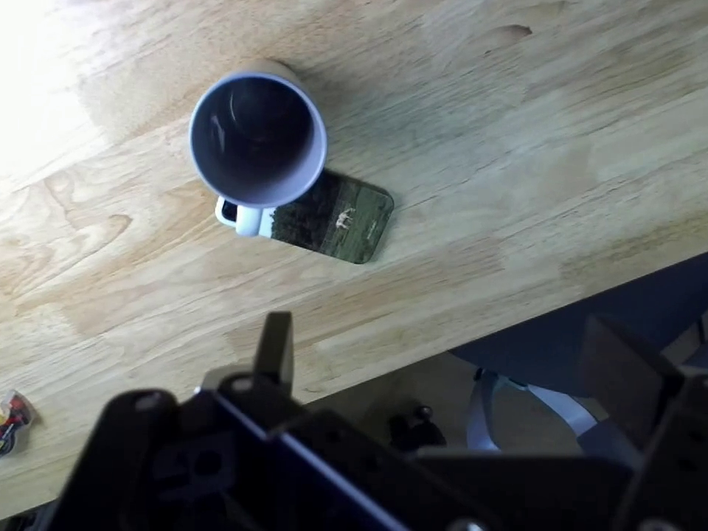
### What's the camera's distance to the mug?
around 447 mm

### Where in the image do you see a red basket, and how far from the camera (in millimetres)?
I don't see any red basket in this image.

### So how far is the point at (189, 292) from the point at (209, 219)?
around 79 mm

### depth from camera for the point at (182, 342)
around 537 mm

